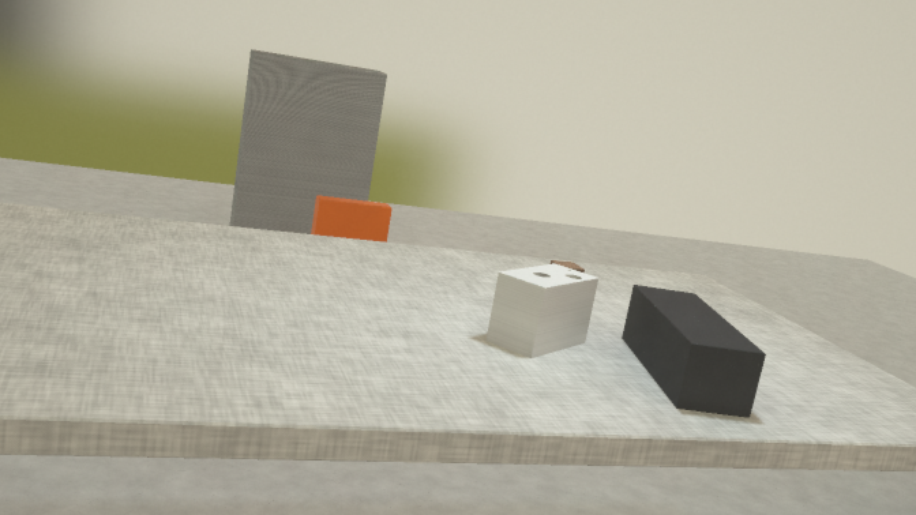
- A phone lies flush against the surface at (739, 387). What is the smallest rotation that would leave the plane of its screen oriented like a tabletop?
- 90°
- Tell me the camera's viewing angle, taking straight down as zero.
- 77°
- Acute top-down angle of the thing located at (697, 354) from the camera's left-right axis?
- 85°
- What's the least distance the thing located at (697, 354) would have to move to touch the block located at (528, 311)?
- 5.4 cm
